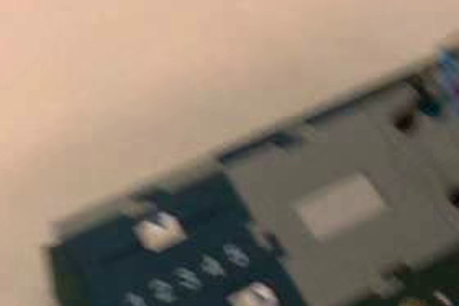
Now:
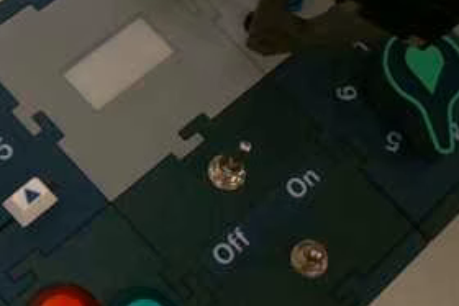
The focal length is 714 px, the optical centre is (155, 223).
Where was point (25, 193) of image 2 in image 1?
[256, 296]
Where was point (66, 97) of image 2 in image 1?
[293, 225]
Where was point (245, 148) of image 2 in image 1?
[435, 297]
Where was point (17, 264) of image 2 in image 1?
out of view
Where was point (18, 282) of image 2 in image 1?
out of view
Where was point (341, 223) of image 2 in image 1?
out of view
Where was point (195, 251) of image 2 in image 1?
out of view
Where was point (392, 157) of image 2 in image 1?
out of view
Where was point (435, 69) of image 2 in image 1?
out of view
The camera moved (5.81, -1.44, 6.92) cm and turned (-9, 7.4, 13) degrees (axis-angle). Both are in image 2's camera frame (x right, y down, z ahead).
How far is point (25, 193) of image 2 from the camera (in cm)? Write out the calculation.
Same point in image 1: (256, 296)
Lens distortion: small
Corrected for the turn = (256, 296) rotated by (9, -7.4, -13) degrees = (165, 170)
Parallax in x = 165 - 25 = 140 px
Pixels from centre = 165 - 155 = 10 px
Depth = (focal length · move right - pixels from centre · move ahead) / parallax = (714 · 5.81 - 10 · 6.92) / 140 = (4148.34 - 69.2) / 140 = 4079.14 / 140 = 29.1 cm
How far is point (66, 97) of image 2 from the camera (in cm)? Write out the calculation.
Same point in image 1: (293, 225)
Lens distortion: small
Corrected for the turn = (293, 225) rotated by (9, -7.4, -13) degrees = (185, 93)
Parallax in x = 185 - 66 = 119 px
Pixels from centre = 185 - 155 = 30 px
Depth = (focal length · move right - pixels from centre · move ahead) / parallax = (714 · 5.81 - 30 · 6.92) / 119 = (4148.34 - 207.6) / 119 = 3940.74 / 119 = 33.1 cm
